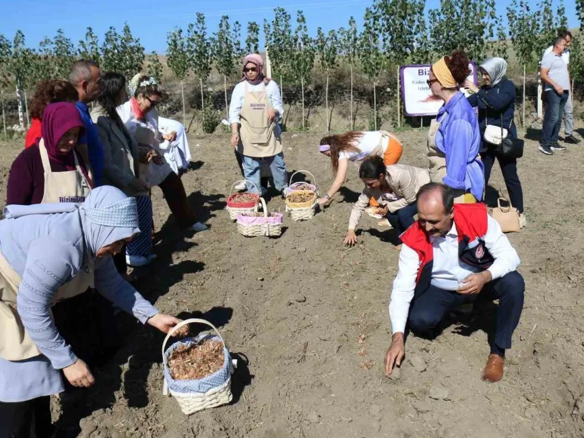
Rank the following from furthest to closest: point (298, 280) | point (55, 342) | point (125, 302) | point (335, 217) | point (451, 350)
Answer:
1. point (335, 217)
2. point (298, 280)
3. point (451, 350)
4. point (125, 302)
5. point (55, 342)

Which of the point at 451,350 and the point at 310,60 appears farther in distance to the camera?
the point at 310,60

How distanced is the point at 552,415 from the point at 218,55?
13105mm

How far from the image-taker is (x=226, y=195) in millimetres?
8305

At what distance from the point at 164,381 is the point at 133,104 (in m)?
2.87

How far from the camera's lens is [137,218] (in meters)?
2.63

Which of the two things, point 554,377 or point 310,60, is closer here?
point 554,377

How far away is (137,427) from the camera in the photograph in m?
3.48

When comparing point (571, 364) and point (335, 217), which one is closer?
point (571, 364)

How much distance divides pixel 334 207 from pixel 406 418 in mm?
4127

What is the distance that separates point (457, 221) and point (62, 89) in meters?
2.75

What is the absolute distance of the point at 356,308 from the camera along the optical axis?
447 centimetres

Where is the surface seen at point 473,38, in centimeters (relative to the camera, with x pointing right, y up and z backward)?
(420, 418, -1289)

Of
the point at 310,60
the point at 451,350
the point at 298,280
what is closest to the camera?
the point at 451,350

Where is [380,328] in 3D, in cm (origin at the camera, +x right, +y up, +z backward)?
(66, -82, -415)

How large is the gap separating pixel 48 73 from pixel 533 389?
15532 mm

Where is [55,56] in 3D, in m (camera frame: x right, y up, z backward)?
(-7.08, 4.87, -16.83)

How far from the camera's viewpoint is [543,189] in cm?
773

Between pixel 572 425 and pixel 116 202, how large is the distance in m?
2.76

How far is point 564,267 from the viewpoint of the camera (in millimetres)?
4994

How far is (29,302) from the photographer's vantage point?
8.40 ft

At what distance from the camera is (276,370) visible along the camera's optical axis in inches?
152

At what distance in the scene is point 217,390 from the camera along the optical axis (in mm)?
3241
